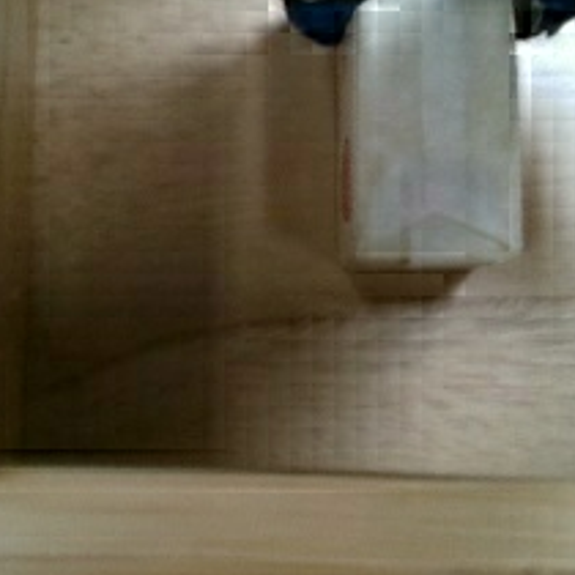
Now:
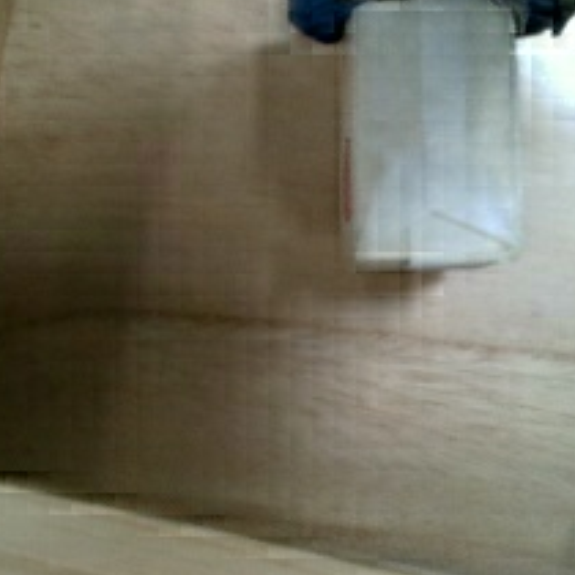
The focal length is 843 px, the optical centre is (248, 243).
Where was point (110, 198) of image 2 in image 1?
[176, 209]
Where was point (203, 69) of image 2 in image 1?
[252, 56]
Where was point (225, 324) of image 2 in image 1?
[326, 322]
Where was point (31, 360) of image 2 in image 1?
[120, 402]
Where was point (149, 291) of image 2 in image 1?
[236, 302]
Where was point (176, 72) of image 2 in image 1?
[223, 64]
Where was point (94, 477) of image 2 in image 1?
hidden
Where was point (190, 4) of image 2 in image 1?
out of view
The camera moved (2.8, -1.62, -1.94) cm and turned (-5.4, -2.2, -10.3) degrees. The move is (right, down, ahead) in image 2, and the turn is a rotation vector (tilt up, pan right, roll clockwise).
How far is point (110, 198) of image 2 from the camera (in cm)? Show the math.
In image 1: (176, 209)
Lens distortion: small
Without the rotation = (176, 209) rotated by (5.4, 2.2, 10.3) degrees = (222, 120)
Disparity in x = 222 − 110 = 112 px
Pixels from centre = 222 − 248 = -26 px
Depth = (focal length × move right − pixels from centre × move ahead) / disparity = (843 × 2.8 − (-26) × (-1.94)) / 112 = (2360.4 − 50.44) / 112 = 2309.96 / 112 = 20.6 cm
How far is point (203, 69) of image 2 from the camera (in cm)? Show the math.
In image 1: (252, 56)
Lens distortion: small
Without the rotation = (252, 56) rotated by (5.4, 2.2, 10.3) degrees = (326, -23)
Disparity in x = 326 − 203 = 123 px
Pixels from centre = 326 − 248 = 78 px
Depth = (focal length × move right − pixels from centre × move ahead) / disparity = (843 × 2.8 − 78 × (-1.94)) / 123 = (2360.4 − (-151.32)) / 123 = 2511.72 / 123 = 20.4 cm
